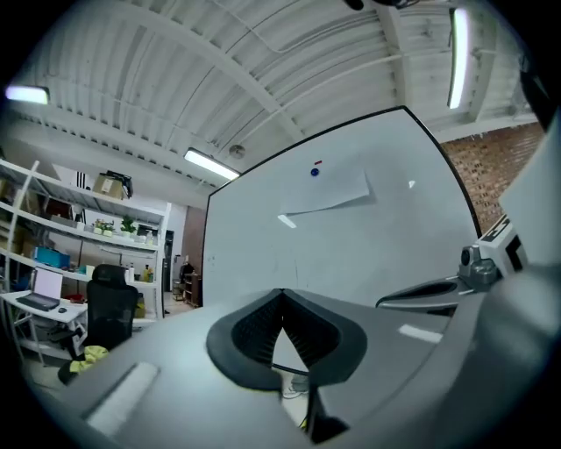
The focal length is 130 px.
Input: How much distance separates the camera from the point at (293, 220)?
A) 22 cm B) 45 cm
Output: B
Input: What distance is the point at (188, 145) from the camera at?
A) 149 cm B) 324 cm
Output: A
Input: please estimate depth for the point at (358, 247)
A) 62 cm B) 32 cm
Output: B
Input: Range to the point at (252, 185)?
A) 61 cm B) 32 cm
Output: A
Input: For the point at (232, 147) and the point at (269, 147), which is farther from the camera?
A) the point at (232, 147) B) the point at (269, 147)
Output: B
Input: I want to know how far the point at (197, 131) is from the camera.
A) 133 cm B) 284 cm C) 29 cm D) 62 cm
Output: A
